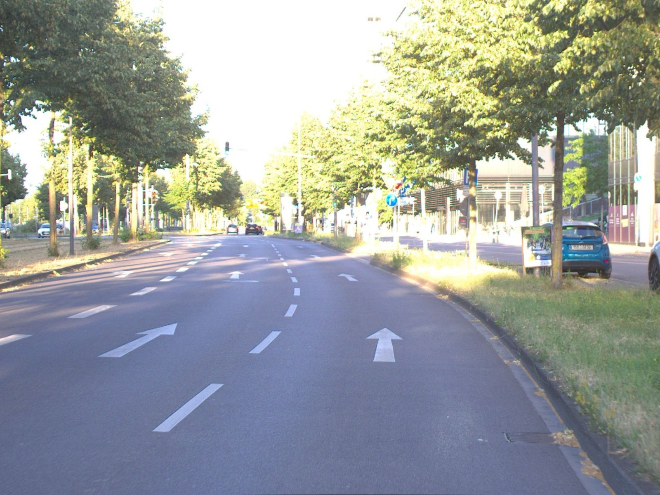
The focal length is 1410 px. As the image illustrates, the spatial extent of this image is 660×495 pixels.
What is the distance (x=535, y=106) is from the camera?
24.5 m

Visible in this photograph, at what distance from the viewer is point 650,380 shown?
11669 millimetres

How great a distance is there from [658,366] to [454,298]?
1533cm

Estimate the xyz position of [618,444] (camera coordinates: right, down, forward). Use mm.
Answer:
(1889, 1279, 9235)

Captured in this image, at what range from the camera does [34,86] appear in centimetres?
3493

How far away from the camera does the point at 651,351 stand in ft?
47.2

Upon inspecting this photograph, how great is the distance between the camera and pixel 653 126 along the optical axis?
16.2 m

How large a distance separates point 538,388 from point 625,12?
4.36m

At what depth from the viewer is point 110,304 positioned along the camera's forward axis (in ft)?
78.6

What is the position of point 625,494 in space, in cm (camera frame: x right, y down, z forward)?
(170, 141, 812)

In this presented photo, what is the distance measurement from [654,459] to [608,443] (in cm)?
121

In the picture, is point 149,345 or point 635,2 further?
point 149,345

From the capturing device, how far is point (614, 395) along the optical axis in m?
10.8

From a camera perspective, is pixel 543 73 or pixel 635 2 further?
pixel 543 73

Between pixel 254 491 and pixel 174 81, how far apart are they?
1851 inches

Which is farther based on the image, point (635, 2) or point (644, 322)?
point (644, 322)

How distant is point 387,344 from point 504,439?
7279 mm

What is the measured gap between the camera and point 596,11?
14742 millimetres

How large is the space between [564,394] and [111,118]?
3534 cm

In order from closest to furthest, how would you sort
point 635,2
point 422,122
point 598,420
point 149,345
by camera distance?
point 598,420
point 635,2
point 149,345
point 422,122

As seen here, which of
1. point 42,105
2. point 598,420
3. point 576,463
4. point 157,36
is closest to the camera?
point 576,463

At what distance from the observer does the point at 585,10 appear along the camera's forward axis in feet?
51.8

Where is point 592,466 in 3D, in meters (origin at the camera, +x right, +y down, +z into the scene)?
(1.73, 1.43, 9.29)
